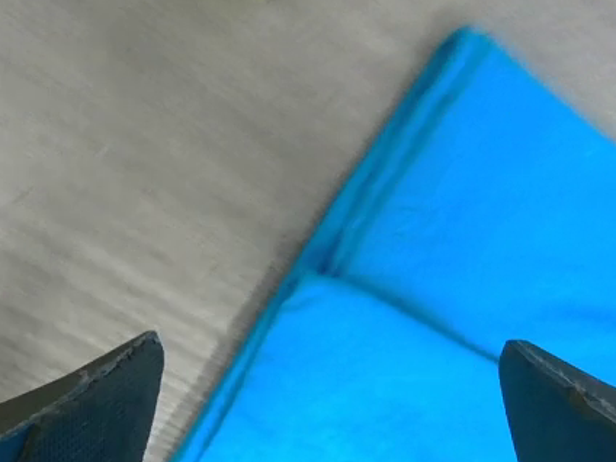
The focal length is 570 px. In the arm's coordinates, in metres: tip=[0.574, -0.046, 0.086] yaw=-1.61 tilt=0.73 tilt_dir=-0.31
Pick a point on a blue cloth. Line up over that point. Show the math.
Blue cloth: at (346, 459)
Where the gripper would land: (300, 301)
Error right in the image ≈ 0.018 m
Error up in the image ≈ -0.066 m
Image right, in the arm's axes = (cos(yaw), sin(yaw)) = (cos(-1.61), sin(-1.61)) = (-0.039, -0.999)
Image up, in the arm's axes = (-sin(yaw), cos(yaw)) = (0.999, -0.039)
Move = error right * image right + error up * image up = 0.018 * (-0.039, -0.999) + (-0.066) * (0.999, -0.039) = (-0.067, -0.015) m
New position = tip + move = (0.574, -0.046) + (-0.067, -0.015) = (0.507, -0.061) m
Length of the move = sqrt((-0.067)^2 + (-0.015)^2) = 0.069 m
Lined up to begin with (within 0.02 m)? 0.069 >= 0.02, so no
